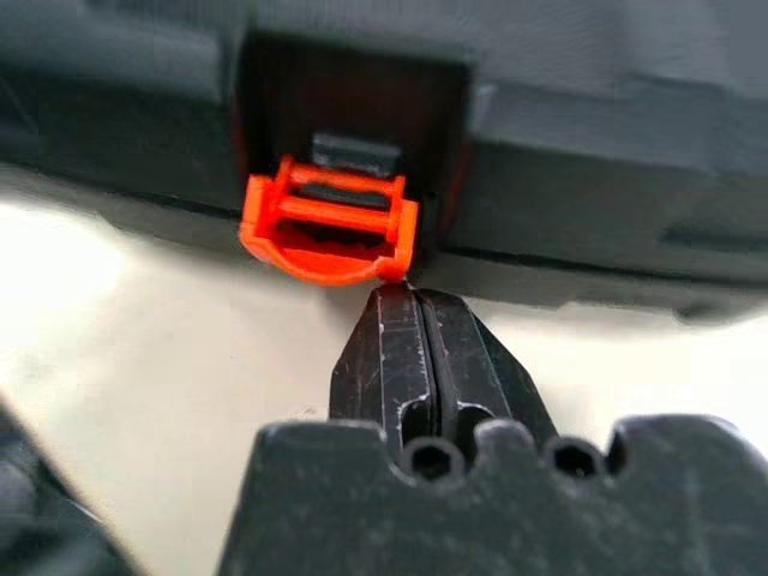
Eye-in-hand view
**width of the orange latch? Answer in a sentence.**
My estimate is 1.8 cm.

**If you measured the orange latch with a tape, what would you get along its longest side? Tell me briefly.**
Maybe 2.5 cm.

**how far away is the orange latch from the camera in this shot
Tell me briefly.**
Approximately 7.6 cm.

